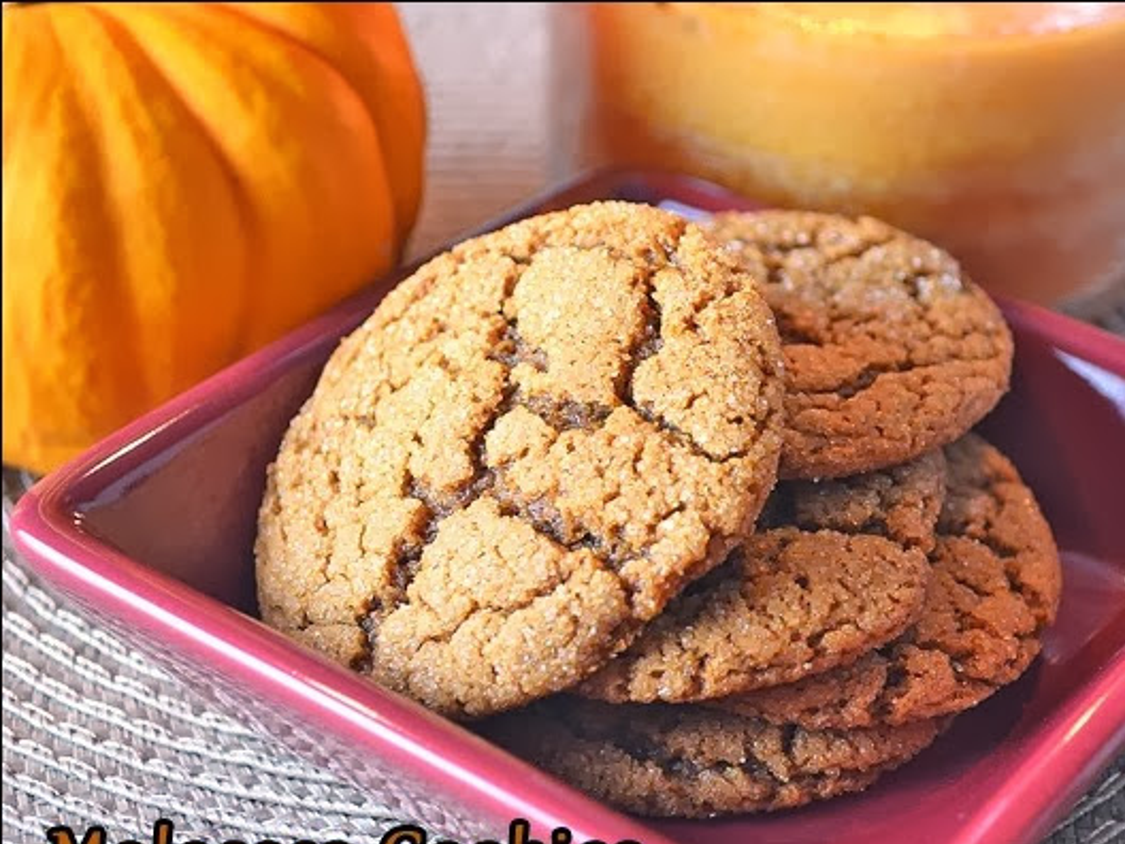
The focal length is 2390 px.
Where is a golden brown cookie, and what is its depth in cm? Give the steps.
Location: (525, 459)
Endpoints: (307, 642), (738, 271)
Span in pixels = √((738 − 307)² + (642 − 271)²) = 569 px
True span ≈ 7.4 cm
Depth = focal length × true span / span in pixels = 2390 × 7.4 / 569 = 31.1 cm
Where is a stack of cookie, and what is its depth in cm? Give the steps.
Location: (672, 504)
Endpoints: (269, 478), (1042, 523)
Span in pixels = √((1042 − 269)² + (523 − 478)²) = 774 px
True span ≈ 10.1 cm
Depth = focal length × true span / span in pixels = 2390 × 10.1 / 774 = 31.2 cm
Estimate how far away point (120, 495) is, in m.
0.324
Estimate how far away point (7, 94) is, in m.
0.351
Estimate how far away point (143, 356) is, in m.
0.364
